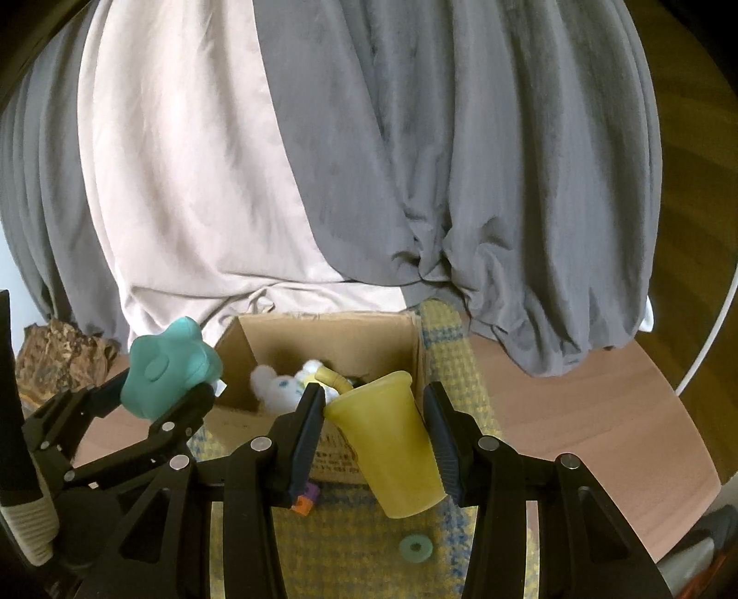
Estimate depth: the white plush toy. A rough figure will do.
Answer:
About 11 inches
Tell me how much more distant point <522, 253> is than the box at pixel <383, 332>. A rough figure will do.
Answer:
About 6 inches
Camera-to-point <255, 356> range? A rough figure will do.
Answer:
About 15 inches
